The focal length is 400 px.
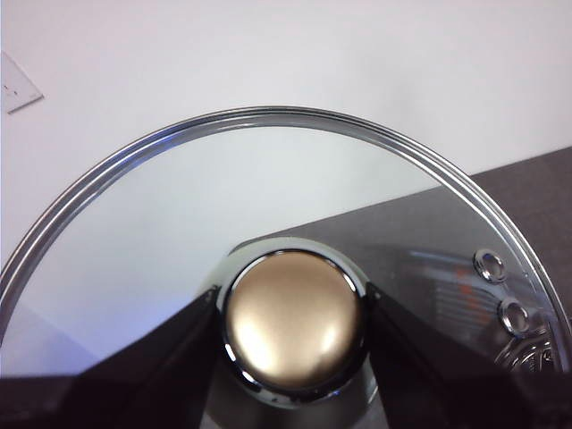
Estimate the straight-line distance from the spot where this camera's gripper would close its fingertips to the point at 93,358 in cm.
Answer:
15.0

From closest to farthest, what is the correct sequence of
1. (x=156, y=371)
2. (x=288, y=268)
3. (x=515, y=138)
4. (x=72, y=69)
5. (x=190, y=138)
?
(x=156, y=371) → (x=288, y=268) → (x=190, y=138) → (x=72, y=69) → (x=515, y=138)

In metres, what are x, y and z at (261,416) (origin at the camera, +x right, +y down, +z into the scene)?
(-0.009, 0.059, 0.120)

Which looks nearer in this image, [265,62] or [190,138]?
[190,138]

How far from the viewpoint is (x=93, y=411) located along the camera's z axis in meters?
0.060

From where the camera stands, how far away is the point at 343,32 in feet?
2.280

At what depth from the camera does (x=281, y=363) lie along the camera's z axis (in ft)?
0.344

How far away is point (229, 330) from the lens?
109 mm

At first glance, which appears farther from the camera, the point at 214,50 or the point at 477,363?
the point at 214,50

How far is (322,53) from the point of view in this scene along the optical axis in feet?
2.344

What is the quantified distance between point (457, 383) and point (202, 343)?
6.2 cm

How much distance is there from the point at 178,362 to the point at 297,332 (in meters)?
0.032

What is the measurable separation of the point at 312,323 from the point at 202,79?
713 mm

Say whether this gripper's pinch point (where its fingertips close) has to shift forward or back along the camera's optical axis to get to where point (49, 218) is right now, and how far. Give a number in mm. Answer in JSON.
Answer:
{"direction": "forward", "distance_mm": 31}

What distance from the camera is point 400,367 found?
96mm

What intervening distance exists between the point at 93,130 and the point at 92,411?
0.798 m

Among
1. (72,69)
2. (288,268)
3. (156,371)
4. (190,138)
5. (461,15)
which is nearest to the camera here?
(156,371)

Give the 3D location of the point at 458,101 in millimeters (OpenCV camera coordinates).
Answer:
(308, -211, 756)

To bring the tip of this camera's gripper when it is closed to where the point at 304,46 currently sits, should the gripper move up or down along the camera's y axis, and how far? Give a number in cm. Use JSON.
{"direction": "up", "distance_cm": 32.2}

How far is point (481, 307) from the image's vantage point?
7.16 inches

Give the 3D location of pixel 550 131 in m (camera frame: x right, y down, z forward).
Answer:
(0.498, -0.161, 0.786)

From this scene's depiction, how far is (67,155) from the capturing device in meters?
0.768

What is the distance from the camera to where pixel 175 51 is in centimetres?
72.1

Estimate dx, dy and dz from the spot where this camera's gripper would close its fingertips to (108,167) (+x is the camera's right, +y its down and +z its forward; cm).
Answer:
(-7.7, -4.7, 3.9)

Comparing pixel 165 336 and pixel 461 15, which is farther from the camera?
pixel 461 15

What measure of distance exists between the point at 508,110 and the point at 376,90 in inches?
9.90

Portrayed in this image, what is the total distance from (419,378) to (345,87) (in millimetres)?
718
